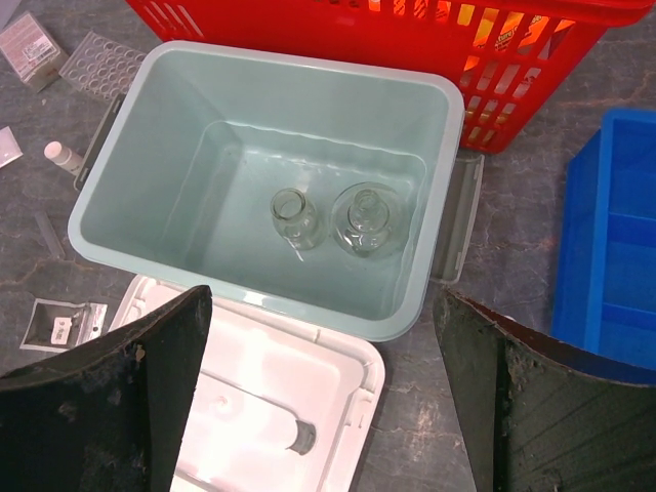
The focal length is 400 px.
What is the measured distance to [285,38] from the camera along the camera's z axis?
35.6 cm

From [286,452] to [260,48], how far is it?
0.391 metres

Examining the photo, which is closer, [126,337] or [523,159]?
[126,337]

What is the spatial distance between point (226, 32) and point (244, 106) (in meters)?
0.070

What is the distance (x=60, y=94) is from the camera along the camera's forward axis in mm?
566

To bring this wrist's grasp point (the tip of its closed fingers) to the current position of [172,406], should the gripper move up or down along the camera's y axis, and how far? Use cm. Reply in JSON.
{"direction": "down", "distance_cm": 2.7}

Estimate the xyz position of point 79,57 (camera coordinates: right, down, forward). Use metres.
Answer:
(-0.336, -0.258, 0.540)

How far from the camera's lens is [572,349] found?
8.9 centimetres

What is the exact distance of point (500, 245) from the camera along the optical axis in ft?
1.369

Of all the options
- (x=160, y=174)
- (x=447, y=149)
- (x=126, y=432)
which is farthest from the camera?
(x=160, y=174)

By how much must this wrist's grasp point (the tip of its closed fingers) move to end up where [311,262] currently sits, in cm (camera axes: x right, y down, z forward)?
(-1.4, -0.1, 28.8)

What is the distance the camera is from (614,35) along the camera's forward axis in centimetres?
46.8

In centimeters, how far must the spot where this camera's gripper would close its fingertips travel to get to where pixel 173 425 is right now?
6.4

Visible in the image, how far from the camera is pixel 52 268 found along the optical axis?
0.487 metres

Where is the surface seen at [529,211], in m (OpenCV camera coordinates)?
(0.215, -0.038, 0.423)

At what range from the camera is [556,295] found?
0.393 meters

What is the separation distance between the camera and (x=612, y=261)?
0.392 meters

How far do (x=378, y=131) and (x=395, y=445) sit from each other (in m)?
0.302

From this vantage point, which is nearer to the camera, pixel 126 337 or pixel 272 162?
pixel 126 337

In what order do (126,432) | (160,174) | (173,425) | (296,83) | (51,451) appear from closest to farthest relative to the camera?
(51,451) → (126,432) → (173,425) → (296,83) → (160,174)

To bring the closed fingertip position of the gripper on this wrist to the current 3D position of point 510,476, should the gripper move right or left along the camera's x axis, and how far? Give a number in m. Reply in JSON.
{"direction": "right", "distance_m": 0.044}

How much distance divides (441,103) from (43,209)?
0.501 m

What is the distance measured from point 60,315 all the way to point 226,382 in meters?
0.221

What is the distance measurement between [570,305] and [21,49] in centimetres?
75.9

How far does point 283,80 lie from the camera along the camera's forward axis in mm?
363

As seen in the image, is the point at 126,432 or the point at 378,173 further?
the point at 378,173

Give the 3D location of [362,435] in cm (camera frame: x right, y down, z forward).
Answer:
(3.4, 17.6, 37.6)
